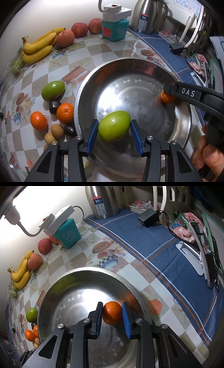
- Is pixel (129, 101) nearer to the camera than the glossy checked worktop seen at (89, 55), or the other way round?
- I'd say pixel (129, 101).
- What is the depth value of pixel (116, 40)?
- The camera is 266 millimetres from pixel (116, 40).
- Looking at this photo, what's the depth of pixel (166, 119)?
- Around 157 millimetres.
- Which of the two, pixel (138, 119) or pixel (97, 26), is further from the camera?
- pixel (97, 26)
